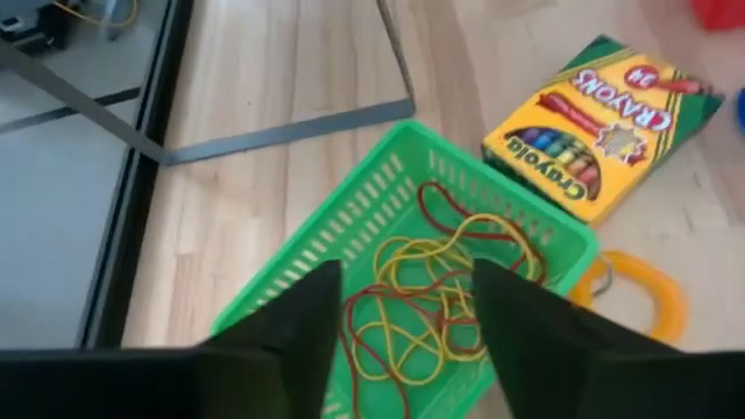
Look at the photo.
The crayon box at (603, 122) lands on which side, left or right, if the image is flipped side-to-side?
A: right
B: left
B: left

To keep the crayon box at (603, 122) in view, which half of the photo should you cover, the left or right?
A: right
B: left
B: left

